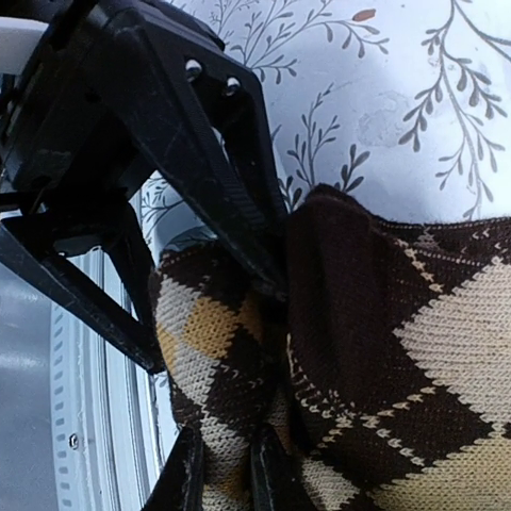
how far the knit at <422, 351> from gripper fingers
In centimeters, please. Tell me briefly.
My estimate: 5.7 centimetres.
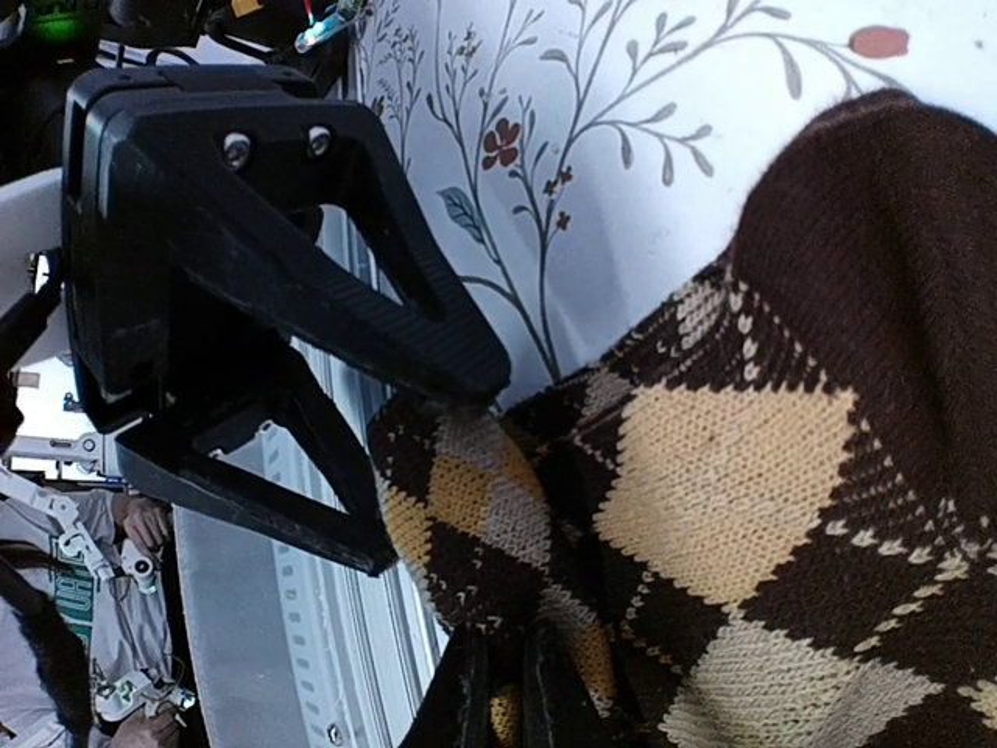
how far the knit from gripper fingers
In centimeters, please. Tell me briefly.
My estimate: 5.5 centimetres.
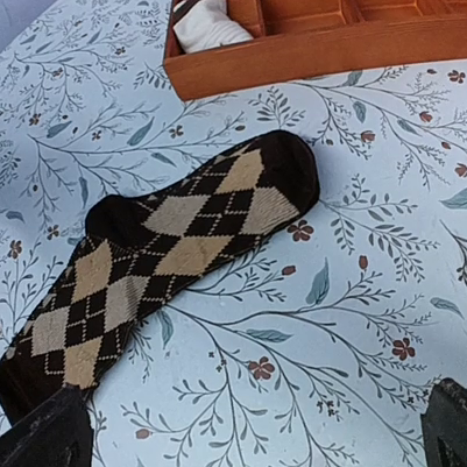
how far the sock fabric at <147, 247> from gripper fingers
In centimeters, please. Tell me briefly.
My estimate: 20.0 centimetres.
